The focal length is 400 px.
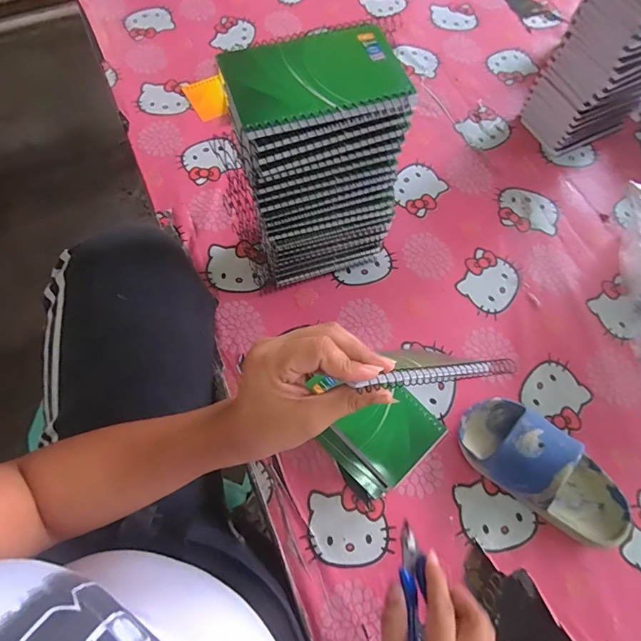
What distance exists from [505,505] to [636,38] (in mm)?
529

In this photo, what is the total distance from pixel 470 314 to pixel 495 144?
28.5 centimetres

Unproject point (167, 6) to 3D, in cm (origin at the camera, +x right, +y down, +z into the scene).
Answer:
(-26.3, -53.8, 68.8)

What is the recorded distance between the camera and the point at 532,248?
1.742 ft

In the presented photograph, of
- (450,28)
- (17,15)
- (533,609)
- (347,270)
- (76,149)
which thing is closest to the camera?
(533,609)

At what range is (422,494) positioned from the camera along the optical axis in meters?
0.415

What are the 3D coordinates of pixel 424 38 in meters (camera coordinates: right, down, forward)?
(0.176, -0.477, 0.679)

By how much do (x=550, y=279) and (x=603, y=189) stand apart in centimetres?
18.3

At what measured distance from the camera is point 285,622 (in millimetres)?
370

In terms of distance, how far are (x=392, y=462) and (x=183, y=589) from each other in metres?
0.204

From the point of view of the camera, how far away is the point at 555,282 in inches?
20.20

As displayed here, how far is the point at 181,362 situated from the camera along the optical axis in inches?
15.17

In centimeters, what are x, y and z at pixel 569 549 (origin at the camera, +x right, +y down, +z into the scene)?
(25.0, 23.0, 40.1)

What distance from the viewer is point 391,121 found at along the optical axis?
1.038ft

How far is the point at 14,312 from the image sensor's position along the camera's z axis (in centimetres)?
149.7

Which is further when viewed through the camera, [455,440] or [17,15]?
[17,15]

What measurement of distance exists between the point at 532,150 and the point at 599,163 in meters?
0.102

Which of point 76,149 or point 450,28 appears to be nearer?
point 450,28

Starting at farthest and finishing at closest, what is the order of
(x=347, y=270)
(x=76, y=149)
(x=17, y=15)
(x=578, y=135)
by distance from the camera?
(x=76, y=149) > (x=17, y=15) > (x=578, y=135) > (x=347, y=270)

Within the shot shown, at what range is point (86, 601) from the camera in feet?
0.672

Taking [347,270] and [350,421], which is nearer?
[350,421]

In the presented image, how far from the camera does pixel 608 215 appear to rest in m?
0.556

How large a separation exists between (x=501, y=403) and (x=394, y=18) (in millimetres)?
671
